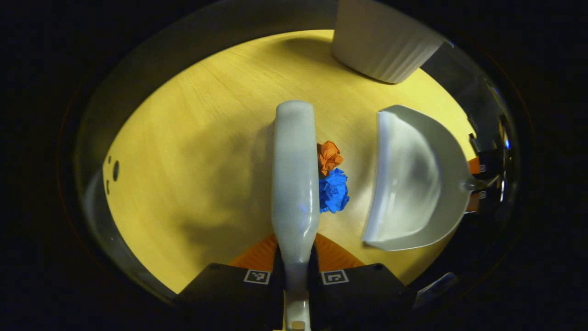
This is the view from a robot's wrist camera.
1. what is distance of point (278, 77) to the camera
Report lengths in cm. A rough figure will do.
19 cm.
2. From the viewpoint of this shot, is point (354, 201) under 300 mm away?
Yes.
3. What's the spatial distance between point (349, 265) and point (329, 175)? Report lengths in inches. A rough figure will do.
4 in.
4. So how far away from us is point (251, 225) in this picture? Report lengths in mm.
159 mm.
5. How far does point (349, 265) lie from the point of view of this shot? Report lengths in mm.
76 mm.
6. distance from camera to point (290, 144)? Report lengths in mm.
121 mm.
